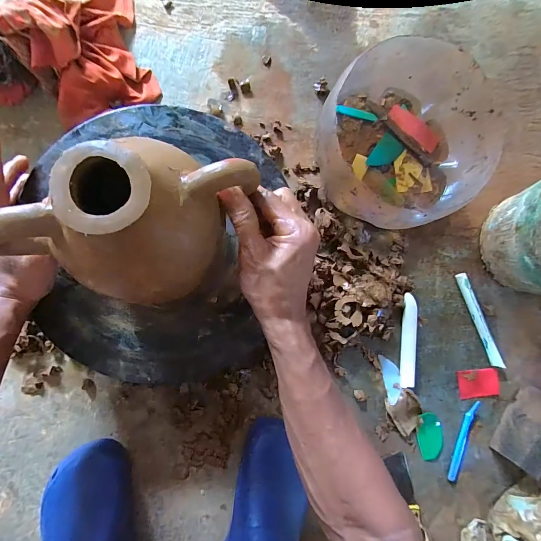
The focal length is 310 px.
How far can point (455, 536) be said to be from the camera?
19.44 inches

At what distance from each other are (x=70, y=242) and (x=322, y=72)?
0.484 meters

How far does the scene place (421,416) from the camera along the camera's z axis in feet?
1.618

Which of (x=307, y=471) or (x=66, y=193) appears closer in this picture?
(x=66, y=193)

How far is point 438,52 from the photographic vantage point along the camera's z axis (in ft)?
1.413

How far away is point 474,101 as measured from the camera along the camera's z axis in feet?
1.506

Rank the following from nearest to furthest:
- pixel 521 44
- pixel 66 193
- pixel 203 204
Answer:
pixel 66 193 < pixel 203 204 < pixel 521 44

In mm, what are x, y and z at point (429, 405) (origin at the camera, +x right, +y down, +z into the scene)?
(262, 222, 510)

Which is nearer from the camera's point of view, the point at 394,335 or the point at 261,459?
the point at 261,459

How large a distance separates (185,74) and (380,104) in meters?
0.313

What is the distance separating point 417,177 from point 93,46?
0.516 metres

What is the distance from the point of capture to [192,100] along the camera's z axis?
48.6 centimetres

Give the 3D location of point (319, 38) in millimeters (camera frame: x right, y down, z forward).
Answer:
(82, -388, 526)

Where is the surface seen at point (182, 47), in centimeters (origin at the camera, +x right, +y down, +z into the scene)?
(-13.6, -34.6, 48.7)

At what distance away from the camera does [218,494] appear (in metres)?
0.457

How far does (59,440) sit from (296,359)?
0.388m

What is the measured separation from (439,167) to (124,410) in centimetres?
60.9

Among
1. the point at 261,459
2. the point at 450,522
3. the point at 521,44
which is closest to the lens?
the point at 261,459

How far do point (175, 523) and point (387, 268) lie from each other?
1.628 feet

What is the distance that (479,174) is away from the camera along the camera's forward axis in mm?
451

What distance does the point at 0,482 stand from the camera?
1.354 feet

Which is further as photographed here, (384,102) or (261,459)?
(384,102)

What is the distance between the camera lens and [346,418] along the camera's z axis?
292mm
